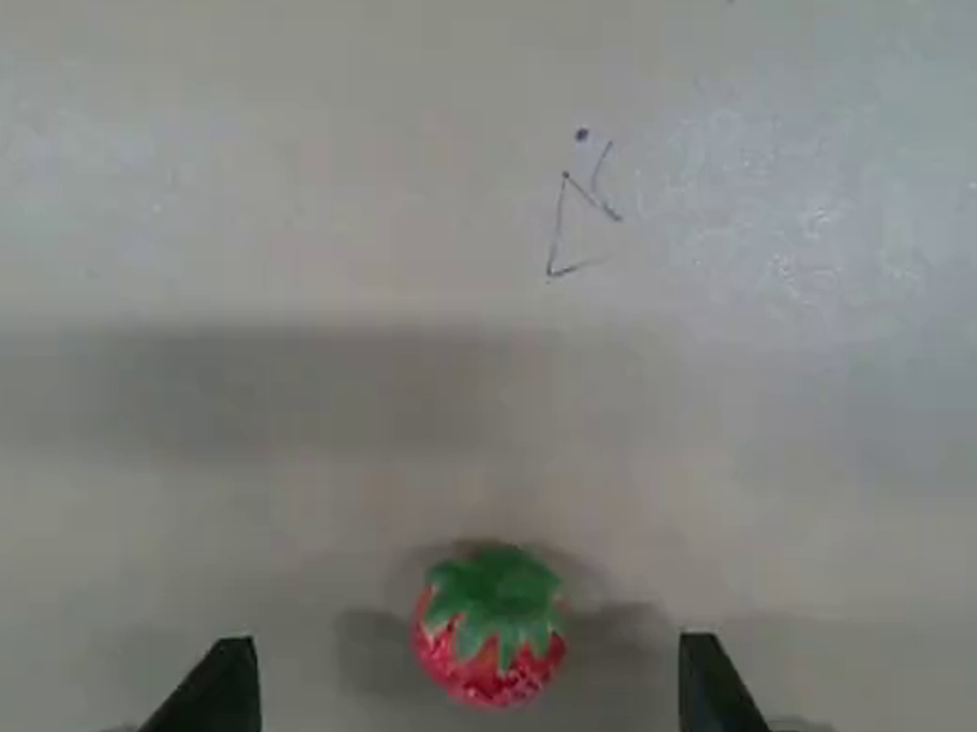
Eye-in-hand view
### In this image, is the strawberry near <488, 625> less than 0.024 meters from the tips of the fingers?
yep

